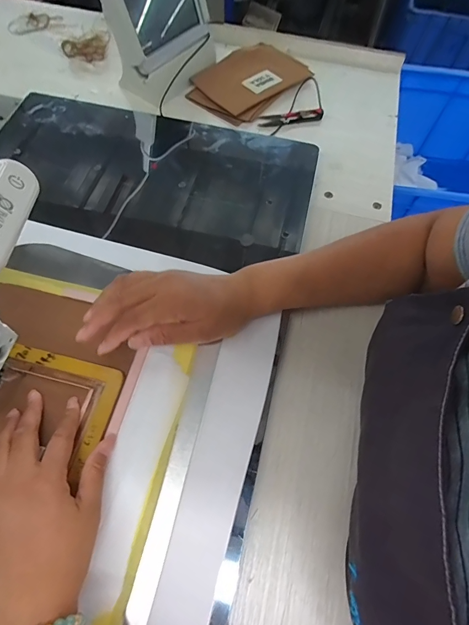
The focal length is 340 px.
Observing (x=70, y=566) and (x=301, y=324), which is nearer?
(x=70, y=566)

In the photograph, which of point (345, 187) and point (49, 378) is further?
point (345, 187)

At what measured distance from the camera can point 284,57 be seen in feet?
1.980

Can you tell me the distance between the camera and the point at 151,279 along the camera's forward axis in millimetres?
310

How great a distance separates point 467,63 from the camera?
68.13 inches

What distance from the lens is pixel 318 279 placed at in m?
0.344

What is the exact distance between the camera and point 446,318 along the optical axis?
0.722 feet

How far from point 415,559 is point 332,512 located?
5.75 inches

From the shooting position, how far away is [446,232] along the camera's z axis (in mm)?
349

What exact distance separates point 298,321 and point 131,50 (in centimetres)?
46.8

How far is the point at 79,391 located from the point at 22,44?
67.3 centimetres

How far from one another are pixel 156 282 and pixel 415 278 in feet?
0.887

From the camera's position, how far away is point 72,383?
338mm

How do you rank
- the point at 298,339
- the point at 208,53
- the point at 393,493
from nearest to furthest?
the point at 393,493, the point at 298,339, the point at 208,53

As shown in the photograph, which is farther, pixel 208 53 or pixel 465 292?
pixel 208 53

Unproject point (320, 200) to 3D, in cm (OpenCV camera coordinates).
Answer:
(11.9, -15.4, 47.1)

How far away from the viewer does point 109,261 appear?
40.2 centimetres

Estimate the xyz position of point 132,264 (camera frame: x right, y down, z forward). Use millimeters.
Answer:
(-120, -57, 403)

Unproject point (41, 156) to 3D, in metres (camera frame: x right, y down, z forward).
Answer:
(-0.279, -0.226, 0.492)

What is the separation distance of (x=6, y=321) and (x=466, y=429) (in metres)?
0.438

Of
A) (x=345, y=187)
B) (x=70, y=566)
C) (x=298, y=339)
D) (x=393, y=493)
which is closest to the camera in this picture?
(x=393, y=493)

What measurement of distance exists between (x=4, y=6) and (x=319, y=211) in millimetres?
744

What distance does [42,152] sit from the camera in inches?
19.35
